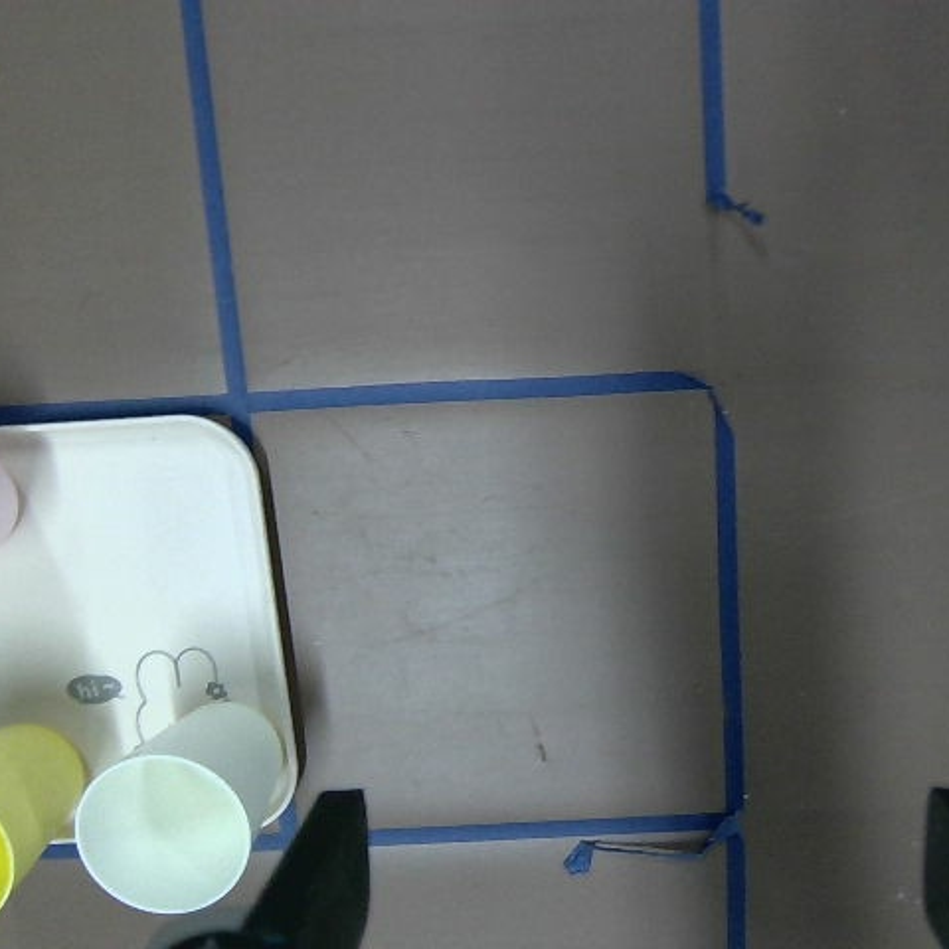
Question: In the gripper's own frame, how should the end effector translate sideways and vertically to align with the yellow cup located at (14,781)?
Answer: Shift 25.4 cm to the left and 9.5 cm down.

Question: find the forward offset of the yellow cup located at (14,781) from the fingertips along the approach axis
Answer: Estimated 21.2 cm.

